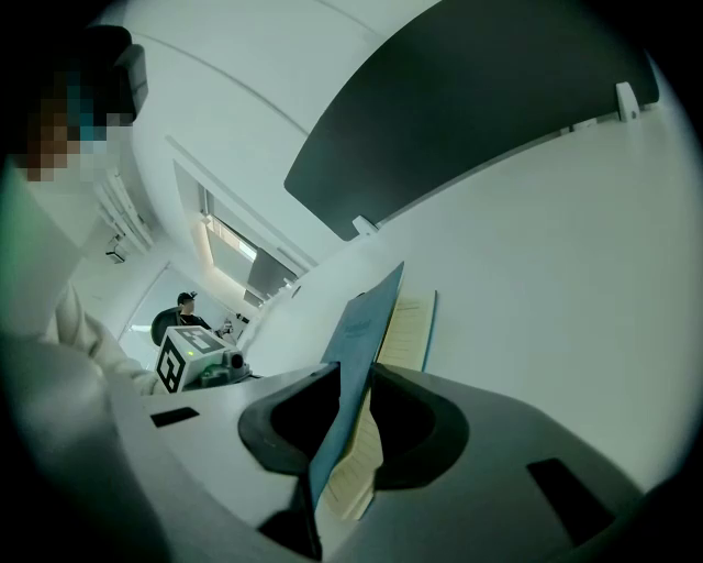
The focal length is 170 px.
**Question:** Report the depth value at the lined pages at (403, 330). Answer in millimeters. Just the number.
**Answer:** 176

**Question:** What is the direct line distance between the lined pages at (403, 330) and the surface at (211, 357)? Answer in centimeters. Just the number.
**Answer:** 22.2

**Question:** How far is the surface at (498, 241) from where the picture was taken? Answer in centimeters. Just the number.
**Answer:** 14.5

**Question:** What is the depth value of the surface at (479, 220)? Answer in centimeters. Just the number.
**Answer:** 18.0

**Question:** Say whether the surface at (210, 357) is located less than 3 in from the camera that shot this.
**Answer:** No.

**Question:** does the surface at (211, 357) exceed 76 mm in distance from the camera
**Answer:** Yes.

